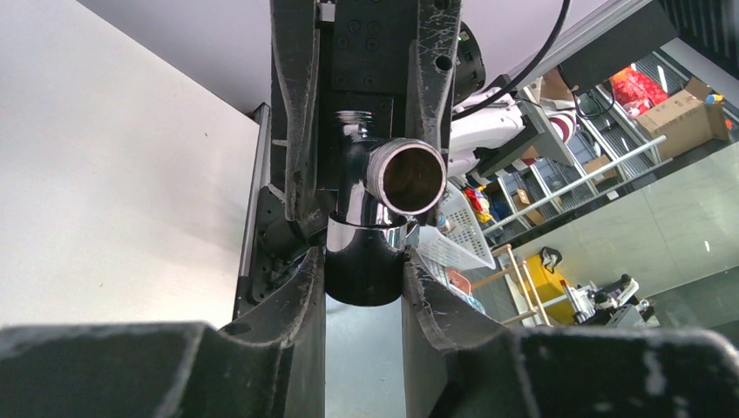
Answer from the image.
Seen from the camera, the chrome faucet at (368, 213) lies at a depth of 119 mm.
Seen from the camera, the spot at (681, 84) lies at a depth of 3590 mm.
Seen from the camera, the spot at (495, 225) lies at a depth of 4048 mm.
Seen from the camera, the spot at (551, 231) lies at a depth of 3999 mm.
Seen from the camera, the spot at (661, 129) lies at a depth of 3331 mm.
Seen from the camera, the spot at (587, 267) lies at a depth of 4126 mm.
